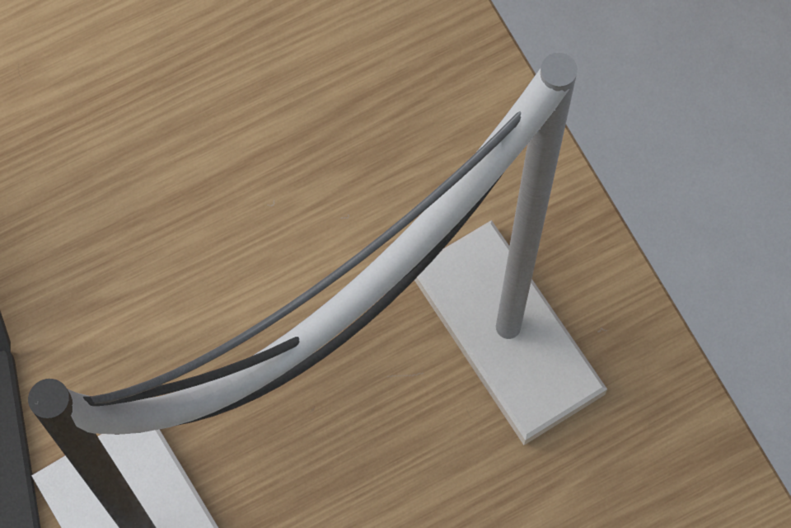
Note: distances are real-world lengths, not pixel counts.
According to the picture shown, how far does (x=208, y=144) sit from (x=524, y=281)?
0.225m

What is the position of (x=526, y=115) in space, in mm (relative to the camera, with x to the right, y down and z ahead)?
(48, -54, 679)

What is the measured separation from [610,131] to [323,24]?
869 mm

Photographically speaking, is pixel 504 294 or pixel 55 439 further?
pixel 504 294

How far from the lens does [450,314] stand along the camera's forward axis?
0.963 metres

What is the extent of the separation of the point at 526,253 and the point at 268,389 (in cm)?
13.2

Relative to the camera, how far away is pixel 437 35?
1031 millimetres

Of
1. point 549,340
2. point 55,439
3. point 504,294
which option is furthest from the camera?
point 549,340

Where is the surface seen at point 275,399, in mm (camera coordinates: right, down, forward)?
(-62, 70, 964)

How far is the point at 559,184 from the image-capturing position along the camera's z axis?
1.002m

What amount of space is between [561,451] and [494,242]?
114 millimetres

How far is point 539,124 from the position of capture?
0.682 m

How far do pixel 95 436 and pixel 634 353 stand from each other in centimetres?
35.4

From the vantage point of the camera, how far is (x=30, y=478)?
941 millimetres

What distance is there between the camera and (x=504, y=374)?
3.125 ft

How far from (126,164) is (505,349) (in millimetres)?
230

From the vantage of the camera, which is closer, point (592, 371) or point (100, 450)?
point (100, 450)

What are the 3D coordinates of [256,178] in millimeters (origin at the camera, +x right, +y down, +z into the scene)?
(-75, -46, 1003)

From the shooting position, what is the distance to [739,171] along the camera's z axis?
6.068ft

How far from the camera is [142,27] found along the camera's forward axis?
103.2 centimetres

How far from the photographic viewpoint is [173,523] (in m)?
0.928

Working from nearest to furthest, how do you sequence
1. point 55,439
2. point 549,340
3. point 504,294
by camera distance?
1. point 55,439
2. point 504,294
3. point 549,340

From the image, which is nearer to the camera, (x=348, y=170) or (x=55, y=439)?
(x=55, y=439)
